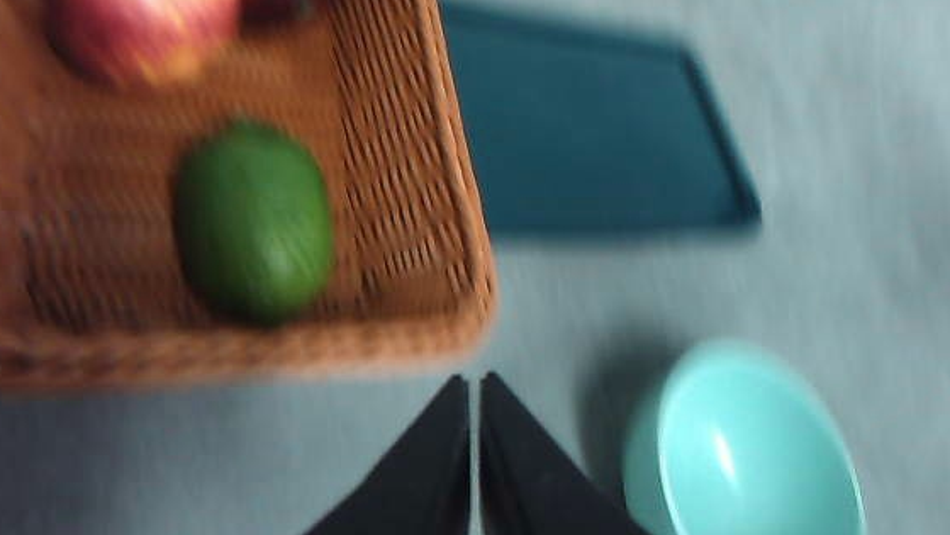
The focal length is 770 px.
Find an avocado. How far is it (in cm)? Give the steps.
Pixel: (255, 221)
Endpoints: (177, 239), (330, 208)
Size in pixels = √((330 − 177)² + (239 − 208)²) = 156 px
Actual size ≈ 5.6 cm
Distance from the camera = focal length × actual size ÷ size in pixels = 770 × 5.6 ÷ 156 = 27.6 cm
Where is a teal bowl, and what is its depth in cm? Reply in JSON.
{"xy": [747, 471], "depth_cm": 39.9}
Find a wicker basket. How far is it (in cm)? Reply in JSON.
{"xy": [414, 109], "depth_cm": 35.0}
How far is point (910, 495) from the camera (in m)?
0.470
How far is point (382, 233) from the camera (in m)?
0.343
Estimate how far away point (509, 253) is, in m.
0.401
